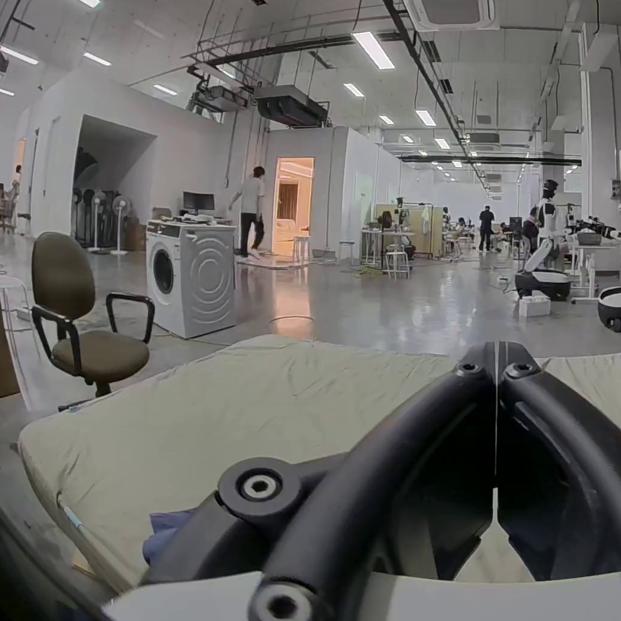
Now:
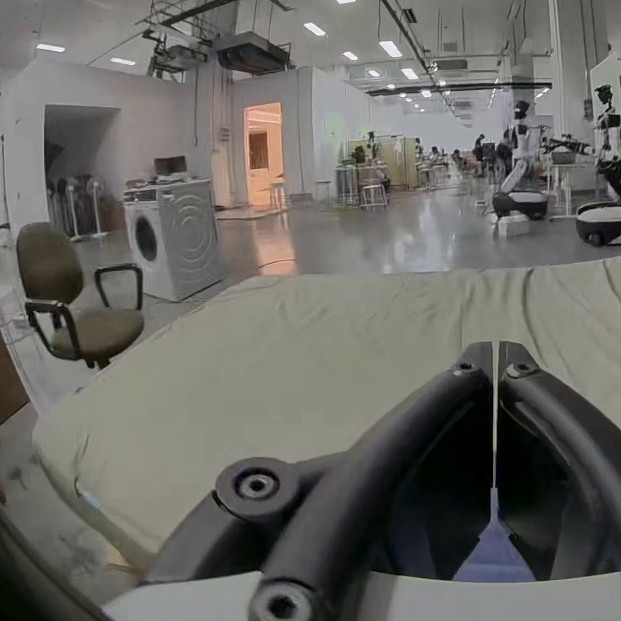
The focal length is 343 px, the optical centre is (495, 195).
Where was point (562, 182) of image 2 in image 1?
[586, 263]
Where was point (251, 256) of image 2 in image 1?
[268, 306]
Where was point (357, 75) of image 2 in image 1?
[391, 139]
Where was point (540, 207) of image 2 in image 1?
[562, 288]
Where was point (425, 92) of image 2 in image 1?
[456, 162]
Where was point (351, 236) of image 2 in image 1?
[370, 300]
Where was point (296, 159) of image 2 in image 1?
[323, 215]
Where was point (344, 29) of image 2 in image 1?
[382, 93]
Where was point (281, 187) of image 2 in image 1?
[306, 241]
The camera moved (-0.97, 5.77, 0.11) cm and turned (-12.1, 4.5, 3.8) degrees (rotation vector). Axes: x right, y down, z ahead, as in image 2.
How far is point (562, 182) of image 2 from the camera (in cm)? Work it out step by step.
Match in image 1: (586, 263)
Lens distortion: small
Corrected for the turn = (586, 263) rotated by (12.1, -4.5, -3.8) degrees = (558, 184)
Parallax in x = 558 - 562 = -4 px, too small to triangulate
Depth ≈ 499.4 cm
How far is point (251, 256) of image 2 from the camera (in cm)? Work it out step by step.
Match in image 1: (268, 306)
Lens distortion: too large to triangulate
Depth ≈ 316.0 cm
